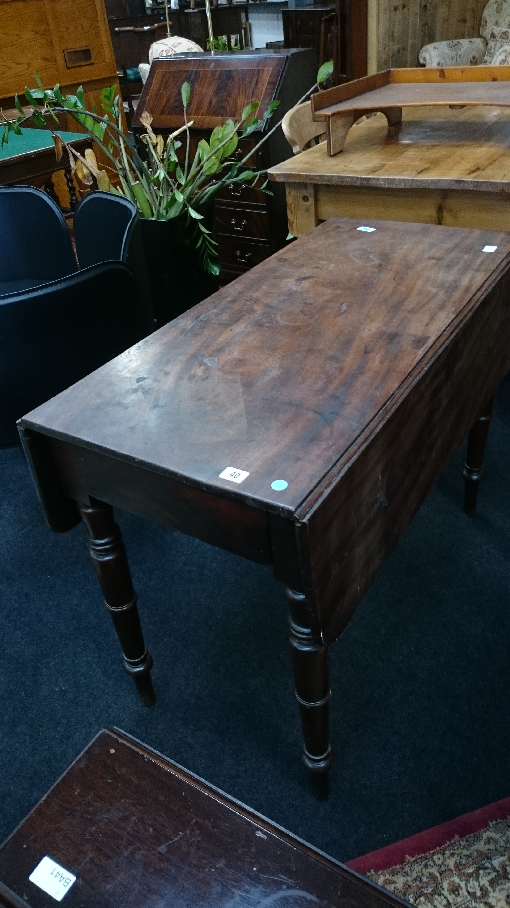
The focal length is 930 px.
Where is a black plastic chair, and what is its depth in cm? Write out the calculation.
Location: (113, 238)
Endpoints: (86, 194), (153, 327)
Apparent span = √((153 - 86)² + (327 - 194)²) = 149 px
Physical span ≈ 44.8 cm
Distance = focal length × physical span / apparent span = 930 × 44.8 / 149 = 279.6 cm
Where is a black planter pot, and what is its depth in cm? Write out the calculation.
Location: (172, 270)
Endpoints: (159, 221), (184, 312)
Apparent span = √((184 - 159)² + (312 - 221)²) = 94 px
Physical span ≈ 31.3 cm
Distance = focal length × physical span / apparent span = 930 × 31.3 / 94 = 309.7 cm
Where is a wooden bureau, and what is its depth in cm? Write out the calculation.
Location: (215, 106)
Endpoints: (220, 54), (255, 264)
Apparent span = √((255 - 220)² + (264 - 54)²) = 213 px
Physical span ≈ 90.9 cm
Distance = focal length × physical span / apparent span = 930 × 90.9 / 213 = 396.9 cm
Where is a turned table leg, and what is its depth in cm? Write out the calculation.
Location: (310, 693)
Endpoints: (298, 593), (323, 798)
Apparent span = √((323 - 298)² + (798 - 593)²) = 207 px
Physical span ≈ 42.9 cm
Distance = focal length × physical span / apparent span = 930 × 42.9 / 207 = 192.7 cm
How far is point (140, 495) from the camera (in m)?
1.869
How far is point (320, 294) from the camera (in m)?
2.163
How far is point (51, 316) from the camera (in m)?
2.361
